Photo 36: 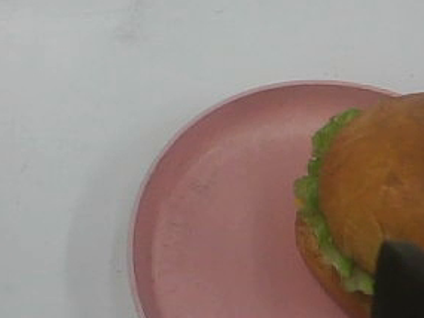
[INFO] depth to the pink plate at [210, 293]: 37.8 centimetres.
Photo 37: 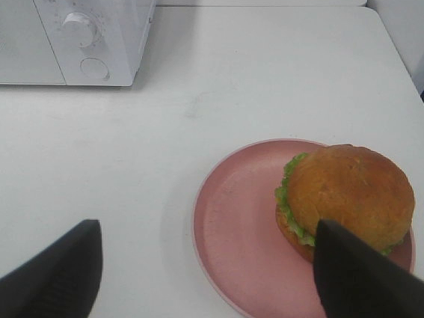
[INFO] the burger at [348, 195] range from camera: 30.2 centimetres.
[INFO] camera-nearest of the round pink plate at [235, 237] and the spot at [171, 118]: The round pink plate at [235, 237].
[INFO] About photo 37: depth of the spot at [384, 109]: 50.4 centimetres.
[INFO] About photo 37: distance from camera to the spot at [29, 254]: 37.8 centimetres.
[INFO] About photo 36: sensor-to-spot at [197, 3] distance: 51.7 centimetres.
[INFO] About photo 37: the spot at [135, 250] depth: 37.8 centimetres.
